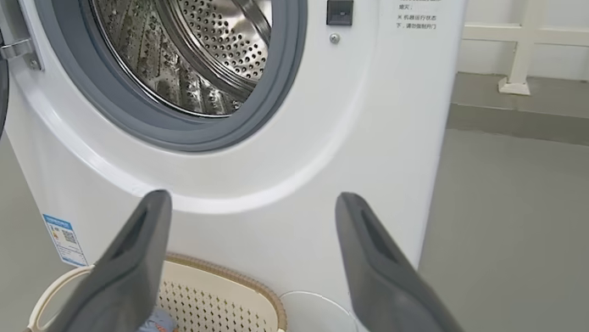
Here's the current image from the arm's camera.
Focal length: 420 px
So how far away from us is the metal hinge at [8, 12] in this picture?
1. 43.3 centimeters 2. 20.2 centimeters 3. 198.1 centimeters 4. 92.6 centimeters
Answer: 1. 43.3 centimeters
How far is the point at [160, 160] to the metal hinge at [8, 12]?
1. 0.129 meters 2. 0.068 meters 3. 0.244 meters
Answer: 3. 0.244 meters
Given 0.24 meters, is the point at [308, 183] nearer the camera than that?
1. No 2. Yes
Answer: 1. No
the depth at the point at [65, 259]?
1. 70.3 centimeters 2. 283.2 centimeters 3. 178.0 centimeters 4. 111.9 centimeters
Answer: 1. 70.3 centimeters
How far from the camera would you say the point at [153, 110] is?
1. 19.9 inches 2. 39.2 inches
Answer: 1. 19.9 inches
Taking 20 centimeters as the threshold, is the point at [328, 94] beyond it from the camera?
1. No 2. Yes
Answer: 2. Yes
